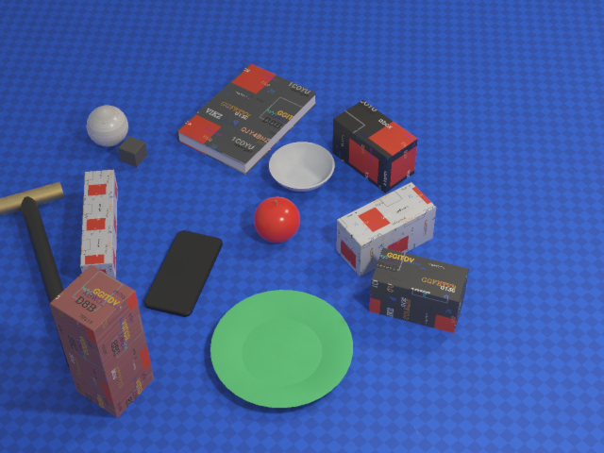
Prompt: For this image, is the camera closer to the bowl located at (301,166) or not, when compared with the plate located at (281,348)?
1: No
2: Yes
Response: 1

Prompt: From pixel (451,331), how far is the bowl located at (301,166)?
1: 0.39 m
2: 0.23 m
Response: 1

Prompt: What distance is the box located at (385,227) from the camera at?
1: 2.71 m
2: 1.51 m
3: 4.87 m
Response: 2

